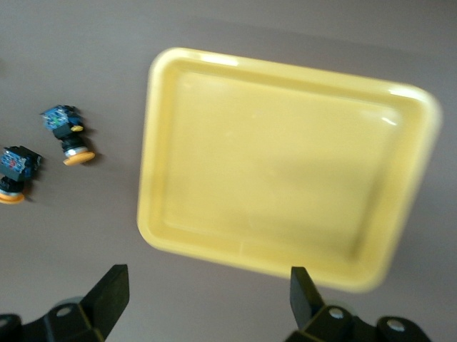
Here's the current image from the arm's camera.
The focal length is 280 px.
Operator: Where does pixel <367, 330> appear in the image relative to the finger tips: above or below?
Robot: below
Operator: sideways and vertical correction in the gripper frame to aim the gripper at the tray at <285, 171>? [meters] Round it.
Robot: right: 0.09 m, up: 0.04 m
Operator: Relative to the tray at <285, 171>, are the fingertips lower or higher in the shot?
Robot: lower
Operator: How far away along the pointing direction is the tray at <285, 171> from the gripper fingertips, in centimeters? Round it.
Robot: 21 cm
